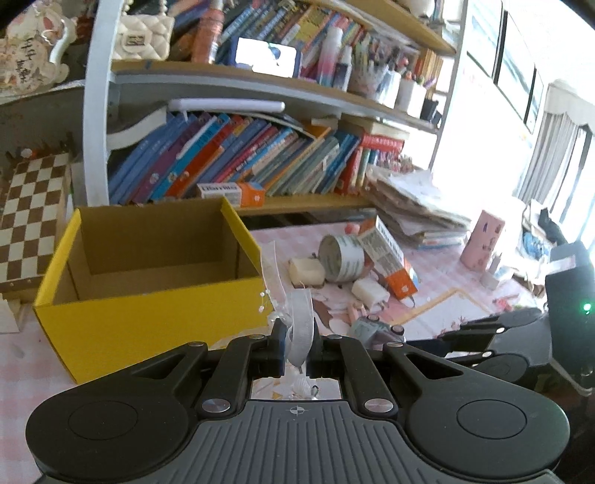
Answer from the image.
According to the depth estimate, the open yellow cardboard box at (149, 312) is 213mm from the camera.
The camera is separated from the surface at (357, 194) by 838mm.
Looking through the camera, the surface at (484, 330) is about 191mm away.
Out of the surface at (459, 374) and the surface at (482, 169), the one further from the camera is the surface at (482, 169).
